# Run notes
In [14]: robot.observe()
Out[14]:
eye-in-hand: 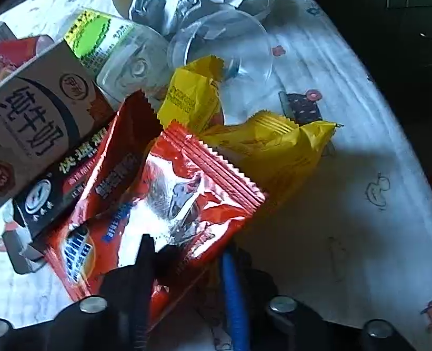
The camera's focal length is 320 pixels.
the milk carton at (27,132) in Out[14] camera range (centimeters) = 18.4
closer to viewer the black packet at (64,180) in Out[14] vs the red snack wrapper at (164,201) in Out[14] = red snack wrapper
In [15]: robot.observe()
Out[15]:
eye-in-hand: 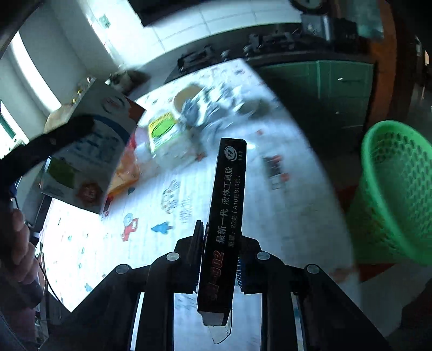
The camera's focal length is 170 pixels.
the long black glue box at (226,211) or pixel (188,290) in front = pixel (188,290)
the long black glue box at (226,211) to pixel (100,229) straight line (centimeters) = 25.8
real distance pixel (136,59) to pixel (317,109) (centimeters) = 122.9
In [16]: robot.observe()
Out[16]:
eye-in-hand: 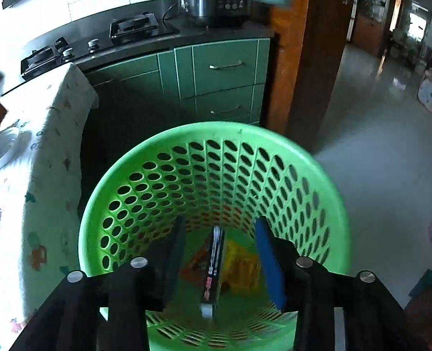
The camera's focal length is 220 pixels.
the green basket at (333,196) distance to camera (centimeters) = 20.6
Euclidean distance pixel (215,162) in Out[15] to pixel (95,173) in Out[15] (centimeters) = 15.3
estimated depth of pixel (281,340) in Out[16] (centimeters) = 12.5
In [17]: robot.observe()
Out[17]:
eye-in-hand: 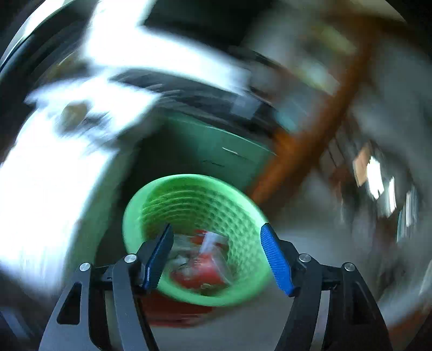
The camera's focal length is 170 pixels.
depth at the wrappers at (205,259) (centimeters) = 30.0
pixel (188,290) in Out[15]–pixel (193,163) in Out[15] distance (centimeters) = 19.7
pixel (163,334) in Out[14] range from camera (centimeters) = 13.8
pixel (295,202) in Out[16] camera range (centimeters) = 27.3
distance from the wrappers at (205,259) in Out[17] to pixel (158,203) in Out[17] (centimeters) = 14.1
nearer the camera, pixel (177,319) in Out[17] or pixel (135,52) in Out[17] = pixel (177,319) in Out[17]
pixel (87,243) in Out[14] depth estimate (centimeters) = 14.1
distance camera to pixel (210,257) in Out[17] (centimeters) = 30.2
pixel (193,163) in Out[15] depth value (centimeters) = 24.2
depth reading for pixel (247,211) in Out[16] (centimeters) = 37.1
